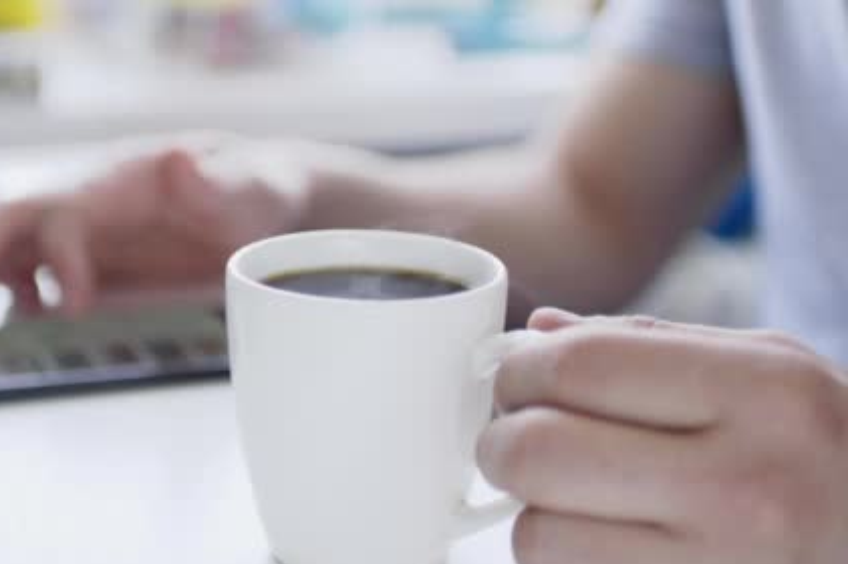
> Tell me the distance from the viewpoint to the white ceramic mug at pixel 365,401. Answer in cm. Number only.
62.0
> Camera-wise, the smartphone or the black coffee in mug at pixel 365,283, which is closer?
black coffee in mug
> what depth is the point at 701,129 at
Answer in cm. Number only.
106.6
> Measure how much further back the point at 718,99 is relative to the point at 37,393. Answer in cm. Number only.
27.8
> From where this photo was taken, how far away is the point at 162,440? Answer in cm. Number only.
75.5
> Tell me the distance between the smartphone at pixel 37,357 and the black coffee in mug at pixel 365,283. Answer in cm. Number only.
18.7
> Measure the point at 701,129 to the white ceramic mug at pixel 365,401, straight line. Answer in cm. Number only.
49.8
